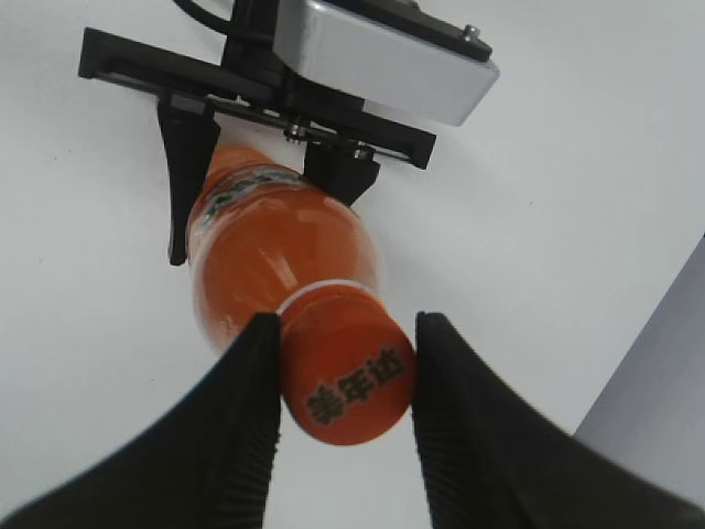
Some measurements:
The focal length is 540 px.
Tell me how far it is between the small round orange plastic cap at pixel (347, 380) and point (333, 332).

1.0 cm

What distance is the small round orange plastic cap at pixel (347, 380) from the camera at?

10.9 cm

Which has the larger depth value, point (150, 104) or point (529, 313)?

Point (529, 313)

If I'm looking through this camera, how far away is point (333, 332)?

10.8 cm

